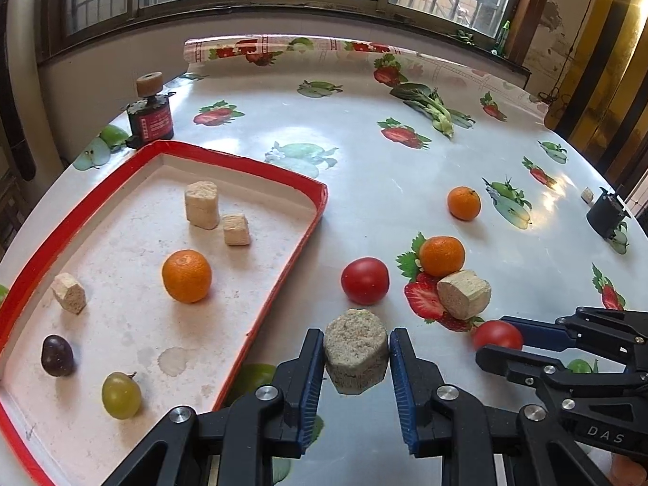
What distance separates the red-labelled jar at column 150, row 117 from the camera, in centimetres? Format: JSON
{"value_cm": 24.8}
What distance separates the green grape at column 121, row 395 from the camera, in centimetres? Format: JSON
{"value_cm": 10.9}
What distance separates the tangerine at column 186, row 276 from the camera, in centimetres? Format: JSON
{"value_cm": 15.8}
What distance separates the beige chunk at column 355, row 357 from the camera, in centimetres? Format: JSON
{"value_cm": 10.4}
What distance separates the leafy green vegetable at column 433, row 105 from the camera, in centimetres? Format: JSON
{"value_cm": 44.7}
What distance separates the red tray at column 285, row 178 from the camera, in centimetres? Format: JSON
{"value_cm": 23.8}
